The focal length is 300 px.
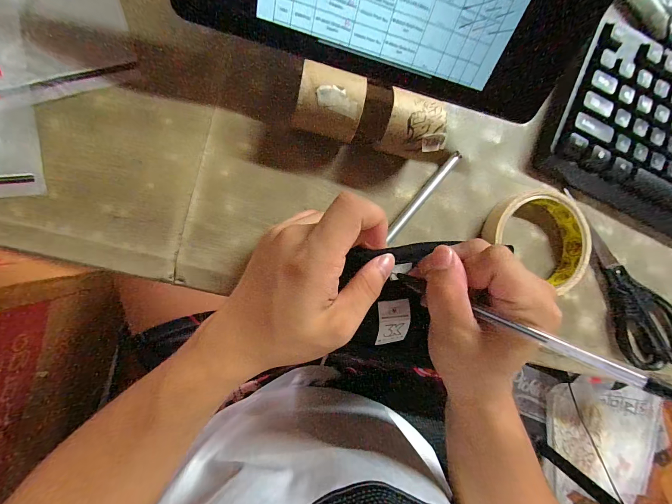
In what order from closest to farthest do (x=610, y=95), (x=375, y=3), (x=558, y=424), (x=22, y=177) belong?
(x=375, y=3) < (x=22, y=177) < (x=610, y=95) < (x=558, y=424)

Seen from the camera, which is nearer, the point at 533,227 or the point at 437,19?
the point at 437,19

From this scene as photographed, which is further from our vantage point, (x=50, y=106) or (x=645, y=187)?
(x=645, y=187)

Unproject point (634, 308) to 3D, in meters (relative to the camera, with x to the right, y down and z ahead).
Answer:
(0.277, 0.052, 0.274)

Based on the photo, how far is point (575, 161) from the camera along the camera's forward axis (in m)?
0.255

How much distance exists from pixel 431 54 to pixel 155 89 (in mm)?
190

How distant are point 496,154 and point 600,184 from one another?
0.314 feet

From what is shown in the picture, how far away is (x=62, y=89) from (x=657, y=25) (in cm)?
48.4

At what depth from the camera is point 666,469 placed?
139.6 centimetres

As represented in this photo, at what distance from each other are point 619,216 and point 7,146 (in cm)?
49.2

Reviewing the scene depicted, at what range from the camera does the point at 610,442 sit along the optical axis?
50.02 inches

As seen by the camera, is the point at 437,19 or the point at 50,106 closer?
the point at 437,19

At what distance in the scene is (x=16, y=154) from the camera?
19.6 cm

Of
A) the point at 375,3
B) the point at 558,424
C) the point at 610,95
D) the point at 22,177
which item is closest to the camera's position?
the point at 375,3

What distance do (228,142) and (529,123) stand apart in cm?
26.1

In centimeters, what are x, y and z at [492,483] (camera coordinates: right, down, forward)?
(11.9, 17.7, 22.5)

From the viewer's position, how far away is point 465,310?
6.24 inches

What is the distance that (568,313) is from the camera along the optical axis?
27.3cm

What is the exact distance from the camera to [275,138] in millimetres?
220

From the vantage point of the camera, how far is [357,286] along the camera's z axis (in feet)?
0.575

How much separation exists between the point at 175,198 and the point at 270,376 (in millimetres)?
265

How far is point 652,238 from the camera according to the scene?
0.932 ft

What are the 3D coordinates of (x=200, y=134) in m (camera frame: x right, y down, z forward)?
(-0.097, -0.084, 0.212)
